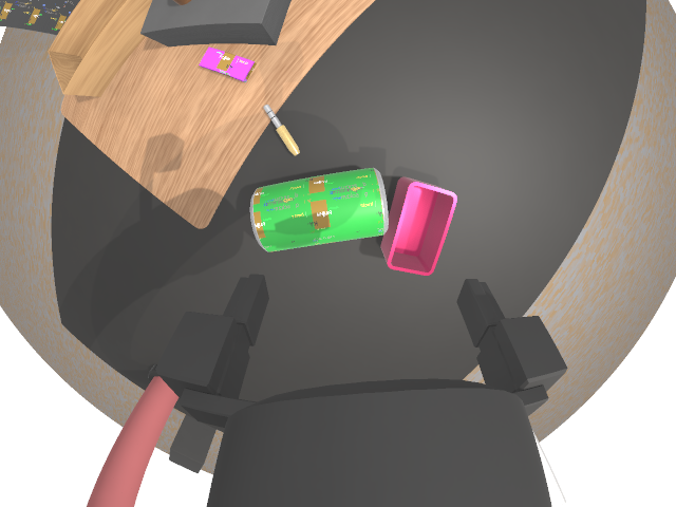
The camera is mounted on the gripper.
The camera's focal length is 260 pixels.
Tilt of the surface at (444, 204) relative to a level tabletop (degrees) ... 90
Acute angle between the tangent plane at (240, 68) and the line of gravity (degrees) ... 90
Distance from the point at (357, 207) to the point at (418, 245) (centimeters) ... 11.4
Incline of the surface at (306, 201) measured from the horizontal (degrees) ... 28
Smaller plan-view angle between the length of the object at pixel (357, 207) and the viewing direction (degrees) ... 79
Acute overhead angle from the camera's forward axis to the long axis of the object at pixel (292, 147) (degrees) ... 33
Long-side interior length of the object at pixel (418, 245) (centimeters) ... 8.2
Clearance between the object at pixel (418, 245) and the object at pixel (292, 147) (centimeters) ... 10.8
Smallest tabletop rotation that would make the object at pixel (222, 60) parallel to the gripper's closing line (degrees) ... 28
